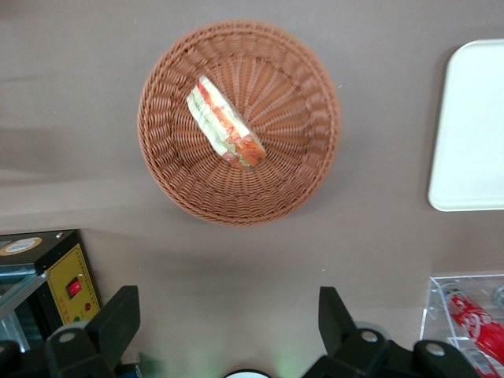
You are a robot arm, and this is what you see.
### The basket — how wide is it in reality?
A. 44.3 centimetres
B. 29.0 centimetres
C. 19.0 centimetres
B

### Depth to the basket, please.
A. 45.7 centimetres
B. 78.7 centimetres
A

